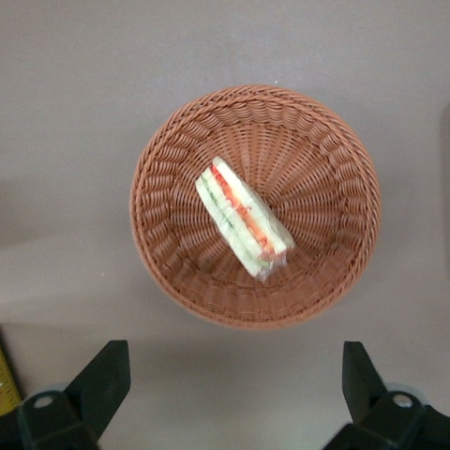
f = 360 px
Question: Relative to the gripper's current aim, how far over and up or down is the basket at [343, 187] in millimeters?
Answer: right 110 millimetres, up 55 millimetres

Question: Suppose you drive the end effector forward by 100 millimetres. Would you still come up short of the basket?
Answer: yes

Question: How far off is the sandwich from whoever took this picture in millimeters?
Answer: 379 millimetres

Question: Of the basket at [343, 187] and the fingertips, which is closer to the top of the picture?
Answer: the basket at [343, 187]

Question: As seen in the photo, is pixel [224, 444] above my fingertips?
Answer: no

